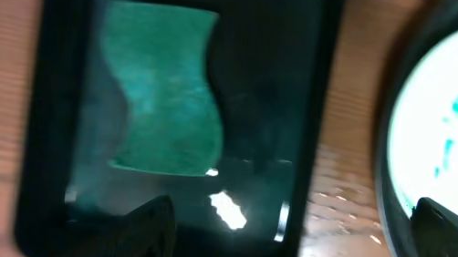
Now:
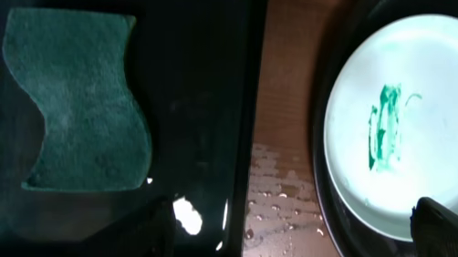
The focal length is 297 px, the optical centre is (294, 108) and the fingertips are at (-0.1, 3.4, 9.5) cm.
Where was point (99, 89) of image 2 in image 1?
[181, 79]
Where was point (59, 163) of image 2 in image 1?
[141, 145]
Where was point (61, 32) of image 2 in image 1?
[152, 25]
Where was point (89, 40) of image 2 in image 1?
[176, 33]
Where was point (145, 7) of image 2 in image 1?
[226, 4]
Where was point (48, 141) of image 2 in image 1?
[133, 125]
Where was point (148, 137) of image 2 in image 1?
[220, 128]
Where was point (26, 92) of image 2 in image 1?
[119, 79]
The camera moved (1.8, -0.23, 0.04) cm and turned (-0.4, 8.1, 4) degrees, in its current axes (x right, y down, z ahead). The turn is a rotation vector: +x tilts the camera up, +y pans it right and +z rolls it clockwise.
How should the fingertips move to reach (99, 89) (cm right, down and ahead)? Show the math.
Match in image 1: (181, 79)
Lens distortion: small
Corrected for the turn = (181, 79) rotated by (0.4, -8.1, -4) degrees = (128, 85)
Parallax in x = 128 - 99 = 29 px
Pixels from centre = 128 - 294 = -166 px
Depth = (focal length * move right - pixels from centre * move ahead) / parallax = (297 * 1.8 - (-166) * 0.04) / 29 = (534.6 - (-6.64)) / 29 = 541.24 / 29 = 18.7 cm
Right of the camera = (x - centre x) * depth / focal length = (99 - 294) * 18.7 / 297 = -12.3 cm
Down from the camera = (y - centre y) * depth / focal length = (89 - 108) * 18.7 / 297 = -1.2 cm
From the fingertips = (right, down, depth) - fingertips = (-12.3, -1.2, 18.7) - (-0.1, 3.4, 9.5) = (-12.2, -4.6, 9.2) cm
Would closing now pinch that exact spot? no
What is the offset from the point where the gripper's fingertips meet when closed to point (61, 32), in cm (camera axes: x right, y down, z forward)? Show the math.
Match in image 1: (152, 25)
Lens distortion: small
Corrected for the turn = (152, 25) rotated by (0.4, -8.1, -4) degrees = (90, 28)
Parallax in x = 90 - 61 = 29 px
Pixels from centre = 90 - 294 = -204 px
Depth = (focal length * move right - pixels from centre * move ahead) / parallax = (297 * 1.8 - (-204) * 0.04) / 29 = (534.6 - (-8.16)) / 29 = 542.76 / 29 = 18.7 cm
Right of the camera: about -14.9 cm
Down from the camera: about -4.9 cm
From the fingertips = (right, down, depth) - fingertips = (-14.9, -4.9, 18.7) - (-0.1, 3.4, 9.5) = (-14.8, -8.3, 9.2) cm
Would closing now pinch that exact spot? no
